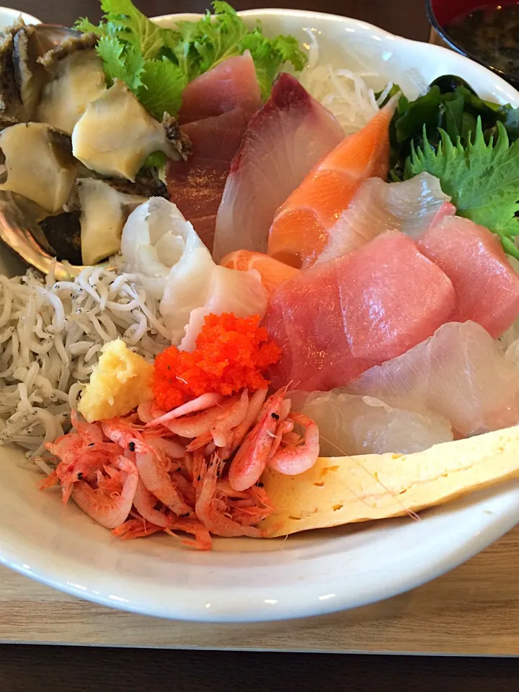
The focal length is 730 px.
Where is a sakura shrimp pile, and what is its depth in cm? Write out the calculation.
Position in the image: (182, 466)
Endpoints: (42, 486), (318, 445)
Size in pixels = sqrt((318 - 42)^2 + (486 - 445)^2) = 279 px
True size ≈ 7.6 cm
Depth = focal length * true size / size in pixels = 730 * 7.6 / 279 = 19.9 cm
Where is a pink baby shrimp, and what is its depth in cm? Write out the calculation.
Position in the image: (256, 445)
Endpoints: (236, 489), (283, 387)
Size in pixels = sqrt((283 - 236)^2 + (489 - 387)^2) = 112 px
True size ≈ 3.1 cm
Depth = focal length * true size / size in pixels = 730 * 3.1 / 112 = 20.2 cm
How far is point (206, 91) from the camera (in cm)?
27.2
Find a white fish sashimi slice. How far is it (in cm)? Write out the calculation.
Position in the image: (272, 163)
Endpoints: (218, 260), (309, 94)
Size in pixels = sqrt((309 - 218)^2 + (260 - 94)^2) = 189 px
True size ≈ 6.8 cm
Depth = focal length * true size / size in pixels = 730 * 6.8 / 189 = 26.3 cm
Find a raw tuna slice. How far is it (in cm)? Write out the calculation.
Position in the image: (356, 312)
Endpoints: (271, 373), (440, 269)
Size in pixels = sqrt((440 - 271)^2 + (373 - 269)^2) = 198 px
True size ≈ 5.9 cm
Depth = focal length * true size / size in pixels = 730 * 5.9 / 198 = 21.8 cm
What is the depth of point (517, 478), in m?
0.175
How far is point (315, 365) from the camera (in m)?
0.218
